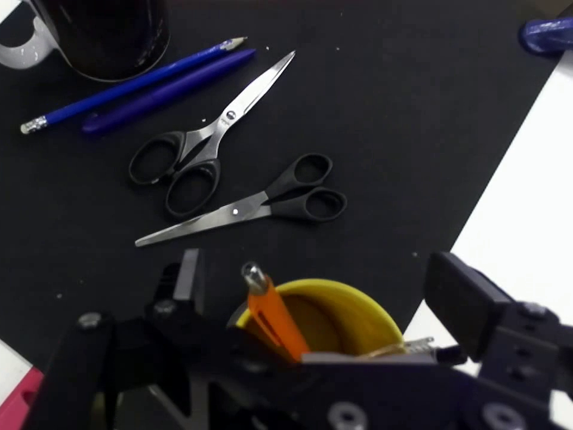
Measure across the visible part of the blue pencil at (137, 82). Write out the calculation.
Actual span ≈ 17.7 cm
Edges: (20, 130), (245, 39)
Span in pixels = √((245 − 20)² + (130 − 39)²) = 243 px
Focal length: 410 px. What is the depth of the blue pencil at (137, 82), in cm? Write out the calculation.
Depth = focal length × actual span / span in pixels = 410 × 17.7 / 243 = 29.9 cm
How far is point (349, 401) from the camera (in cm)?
7.5
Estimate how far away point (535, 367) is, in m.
0.084
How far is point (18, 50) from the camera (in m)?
0.283
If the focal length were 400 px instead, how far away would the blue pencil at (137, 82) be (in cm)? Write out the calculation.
Depth = focal length × actual span / span in pixels = 400 × 17.7 / 243 = 29.1 cm
